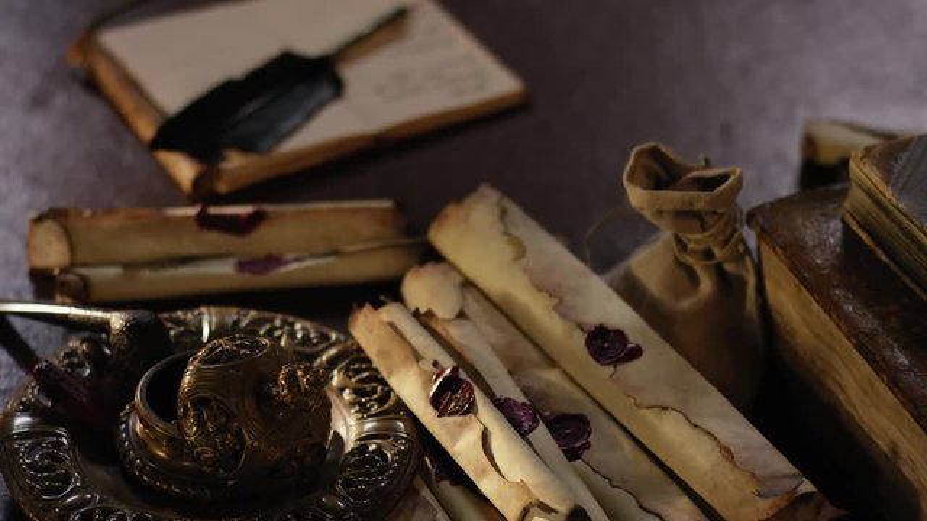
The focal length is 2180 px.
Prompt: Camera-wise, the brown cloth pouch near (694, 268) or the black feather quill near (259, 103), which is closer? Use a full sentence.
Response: Of the black feather quill near (259, 103) and the brown cloth pouch near (694, 268), the one nearer the lens is the brown cloth pouch.

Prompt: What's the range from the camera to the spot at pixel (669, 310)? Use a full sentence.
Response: The scene depth at the spot at pixel (669, 310) is 45.8 inches.

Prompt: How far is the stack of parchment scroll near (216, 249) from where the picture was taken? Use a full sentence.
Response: The scene depth at the stack of parchment scroll near (216, 249) is 49.4 inches.

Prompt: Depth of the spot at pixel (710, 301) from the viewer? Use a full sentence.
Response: The camera sees the spot at pixel (710, 301) at a depth of 45.2 inches.

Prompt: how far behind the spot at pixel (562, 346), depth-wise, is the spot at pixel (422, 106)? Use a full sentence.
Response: The difference in camera distance, the spot at pixel (422, 106) minus the spot at pixel (562, 346), is 10.3 inches.

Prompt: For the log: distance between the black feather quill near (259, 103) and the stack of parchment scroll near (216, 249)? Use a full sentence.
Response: The direct distance between the black feather quill near (259, 103) and the stack of parchment scroll near (216, 249) works out to 6.7 inches.

